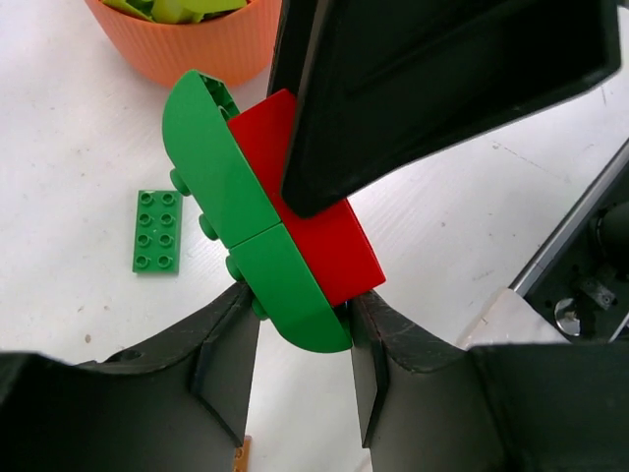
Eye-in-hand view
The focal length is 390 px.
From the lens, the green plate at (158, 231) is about 28.8 centimeters away.
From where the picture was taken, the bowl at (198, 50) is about 25.2 centimeters away.
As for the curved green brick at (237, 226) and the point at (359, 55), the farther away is the curved green brick at (237, 226).
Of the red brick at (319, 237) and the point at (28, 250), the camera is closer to the red brick at (319, 237).
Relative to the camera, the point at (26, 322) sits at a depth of 27.5 centimeters.
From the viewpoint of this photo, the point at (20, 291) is 27.8 centimeters away.
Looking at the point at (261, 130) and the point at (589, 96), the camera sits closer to the point at (261, 130).
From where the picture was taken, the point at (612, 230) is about 30.2 centimeters away.
